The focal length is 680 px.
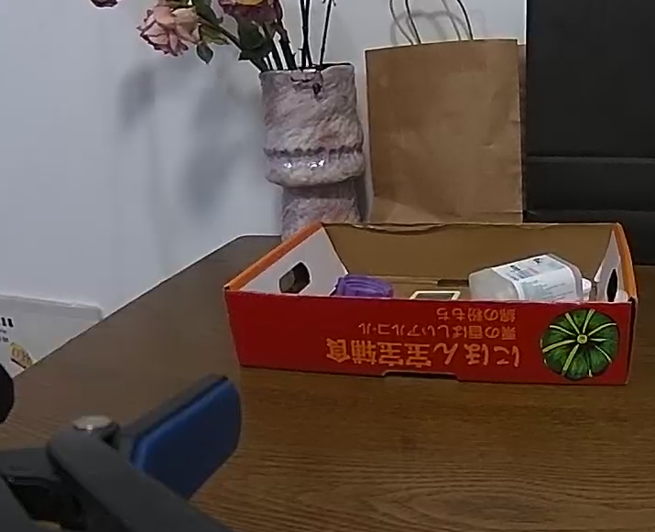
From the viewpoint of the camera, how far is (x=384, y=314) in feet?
1.716

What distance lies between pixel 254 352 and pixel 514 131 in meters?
0.436

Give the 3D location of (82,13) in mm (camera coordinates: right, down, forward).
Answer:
(-438, -418, 1064)

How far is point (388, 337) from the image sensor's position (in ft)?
1.734

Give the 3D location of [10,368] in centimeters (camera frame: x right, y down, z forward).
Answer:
(-71.1, 23.1, 138.3)

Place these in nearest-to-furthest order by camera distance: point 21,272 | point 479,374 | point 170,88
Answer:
point 479,374
point 170,88
point 21,272

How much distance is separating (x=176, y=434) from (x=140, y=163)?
3.449 ft

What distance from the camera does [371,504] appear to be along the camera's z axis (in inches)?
15.27

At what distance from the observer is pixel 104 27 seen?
1054 mm

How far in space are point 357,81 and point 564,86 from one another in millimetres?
307

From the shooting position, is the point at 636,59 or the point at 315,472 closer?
the point at 315,472

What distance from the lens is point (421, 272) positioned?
2.451ft

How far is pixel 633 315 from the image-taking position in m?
0.459

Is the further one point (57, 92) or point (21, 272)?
point (21, 272)

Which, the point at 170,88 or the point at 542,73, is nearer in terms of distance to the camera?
the point at 542,73

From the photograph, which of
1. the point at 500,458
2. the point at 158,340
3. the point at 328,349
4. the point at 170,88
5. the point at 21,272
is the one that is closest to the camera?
the point at 500,458

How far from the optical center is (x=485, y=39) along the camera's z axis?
79.1 cm

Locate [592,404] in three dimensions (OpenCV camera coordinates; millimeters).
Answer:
(189, 104, 462)

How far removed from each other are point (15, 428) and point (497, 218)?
59.8 centimetres

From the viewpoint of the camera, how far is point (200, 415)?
119 millimetres

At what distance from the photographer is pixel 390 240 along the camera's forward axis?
747 mm

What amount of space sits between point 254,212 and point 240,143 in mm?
109

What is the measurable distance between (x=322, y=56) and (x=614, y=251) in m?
0.508
